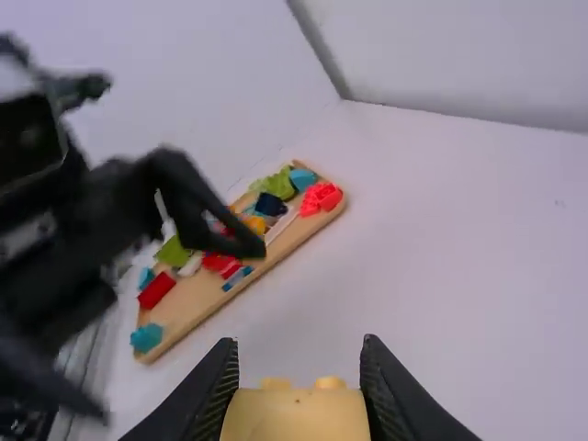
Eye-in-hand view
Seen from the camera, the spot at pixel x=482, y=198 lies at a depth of 36.9 cm.
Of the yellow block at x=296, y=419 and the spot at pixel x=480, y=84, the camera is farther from the spot at pixel x=480, y=84.
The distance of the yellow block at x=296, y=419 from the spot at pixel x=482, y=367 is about 22.7 cm.
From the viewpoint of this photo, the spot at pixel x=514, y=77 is 41.8 cm away.
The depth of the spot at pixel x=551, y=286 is 26.5 cm.
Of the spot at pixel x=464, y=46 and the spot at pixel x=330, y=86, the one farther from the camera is the spot at pixel x=330, y=86.
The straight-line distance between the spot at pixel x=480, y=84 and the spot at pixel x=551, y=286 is 31.3 cm.
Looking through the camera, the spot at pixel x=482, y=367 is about 25.1 cm away.
